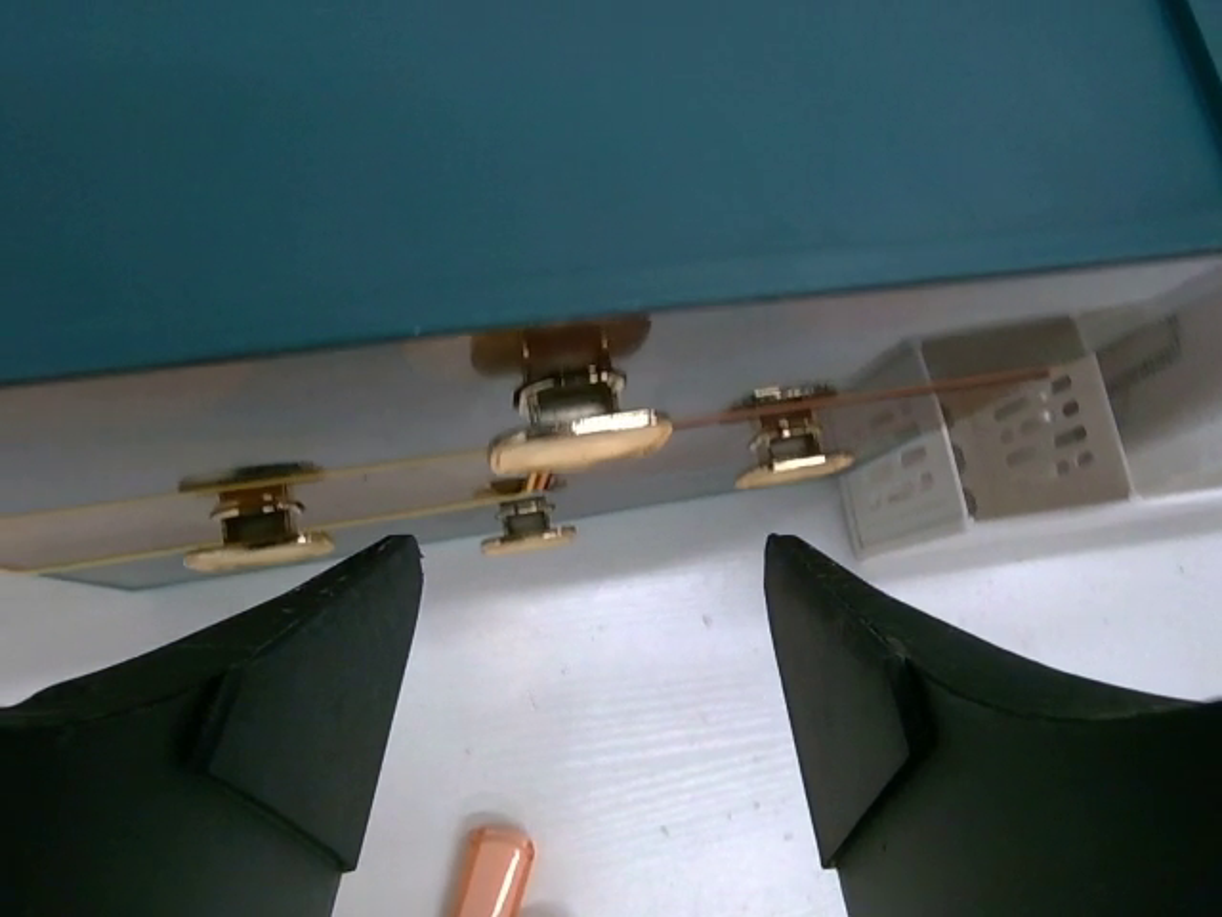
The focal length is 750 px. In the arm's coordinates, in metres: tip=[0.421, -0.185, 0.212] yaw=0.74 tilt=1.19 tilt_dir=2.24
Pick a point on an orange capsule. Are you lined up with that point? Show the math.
Orange capsule: at (499, 860)
Spot straight below the gripper: (523, 630)
Offset right in the picture ≈ -0.008 m
Offset up in the picture ≈ -0.093 m
Picture right, in the arm's axes = (cos(yaw), sin(yaw)) = (cos(0.74), sin(0.74)) = (0.738, 0.674)
Picture up, in the arm's axes = (-sin(yaw), cos(yaw)) = (-0.674, 0.738)
Move = offset right × picture right + offset up × picture up = -0.008 × (0.738, 0.674) + (-0.093) × (-0.674, 0.738) = (0.057, -0.074) m
Target = tip + move = (0.421, -0.185) + (0.057, -0.074) = (0.478, -0.259) m
Length of the move = √(0.057² + (-0.074)²) = 0.093 m
Lined up (within 0.02 m)? 0.093 ≥ 0.02, so no
